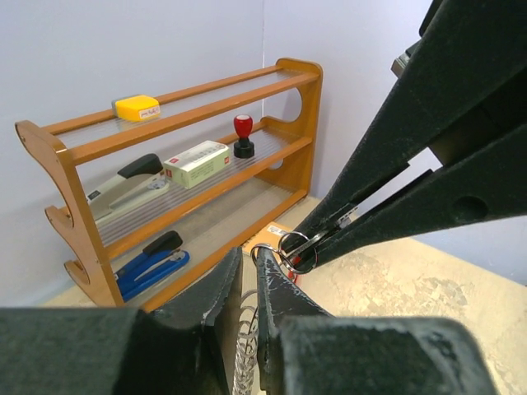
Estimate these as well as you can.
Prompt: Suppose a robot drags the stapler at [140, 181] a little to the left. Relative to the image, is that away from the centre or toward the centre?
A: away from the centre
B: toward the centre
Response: A

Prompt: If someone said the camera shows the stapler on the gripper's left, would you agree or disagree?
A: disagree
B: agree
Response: B

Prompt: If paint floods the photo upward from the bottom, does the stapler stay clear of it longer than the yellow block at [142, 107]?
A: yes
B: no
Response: B

